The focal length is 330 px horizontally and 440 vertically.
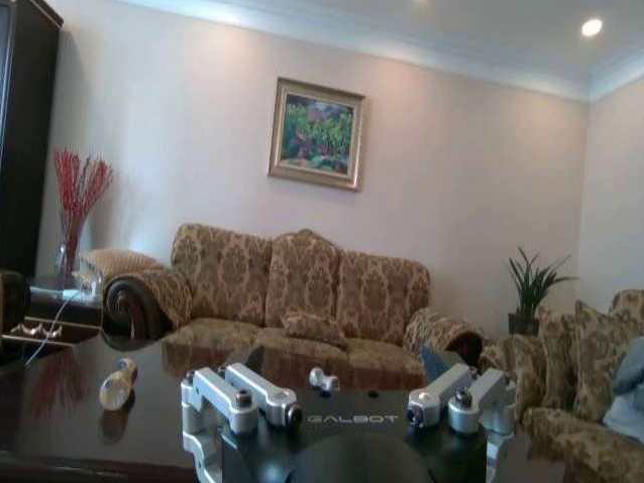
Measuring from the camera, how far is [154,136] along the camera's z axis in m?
2.833

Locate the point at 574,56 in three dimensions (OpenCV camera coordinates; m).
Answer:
(2.320, -1.270, 2.961)

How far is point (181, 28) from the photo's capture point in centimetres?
286.1

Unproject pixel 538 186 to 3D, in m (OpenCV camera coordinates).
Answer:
(2.101, -0.405, 3.129)

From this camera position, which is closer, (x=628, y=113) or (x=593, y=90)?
(x=628, y=113)

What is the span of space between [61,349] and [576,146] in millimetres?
4406

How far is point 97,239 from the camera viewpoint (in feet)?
9.135

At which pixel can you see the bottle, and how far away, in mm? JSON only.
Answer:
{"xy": [116, 383], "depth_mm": 881}

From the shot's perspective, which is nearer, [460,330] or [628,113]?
[460,330]

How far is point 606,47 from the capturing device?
2.817 m

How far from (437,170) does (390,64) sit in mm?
866

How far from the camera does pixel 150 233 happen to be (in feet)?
9.256

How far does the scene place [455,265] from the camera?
3.046 metres

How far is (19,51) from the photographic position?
2413 mm

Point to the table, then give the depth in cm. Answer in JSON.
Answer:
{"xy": [59, 424], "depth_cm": 79.7}

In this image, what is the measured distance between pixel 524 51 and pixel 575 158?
3.144ft

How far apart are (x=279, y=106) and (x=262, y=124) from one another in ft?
0.620

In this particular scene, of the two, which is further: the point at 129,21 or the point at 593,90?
the point at 593,90

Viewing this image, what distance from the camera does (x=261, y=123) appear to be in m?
2.920
